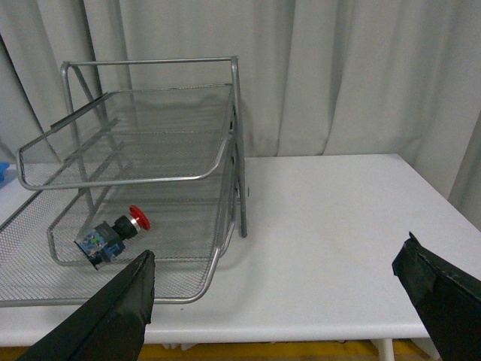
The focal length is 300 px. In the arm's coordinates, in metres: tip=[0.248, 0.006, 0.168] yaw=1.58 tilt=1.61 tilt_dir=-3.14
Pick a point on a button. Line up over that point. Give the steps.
Button: at (113, 235)
Going straight down, the gripper lands: below the picture
Gap right in the picture ≈ -0.159 m
Gap up in the picture ≈ 0.199 m
Picture right, in the arm's axes = (cos(yaw), sin(yaw)) = (cos(1.58), sin(1.58)) = (-0.009, 1.000)
Picture up, in the arm's axes = (-sin(yaw), cos(yaw)) = (-1.000, -0.009)
Move = gap right × picture right + gap up × picture up = -0.159 × (-0.009, 1.000) + 0.199 × (-1.000, -0.009) = (-0.198, -0.161) m
Goal = tip + move = (0.248, 0.006) + (-0.198, -0.161) = (0.050, -0.155) m
Length of the move = √((-0.198)² + (-0.161)²) = 0.255 m
Lined up already (within 0.02 m)? 0.255 ≥ 0.02, so no
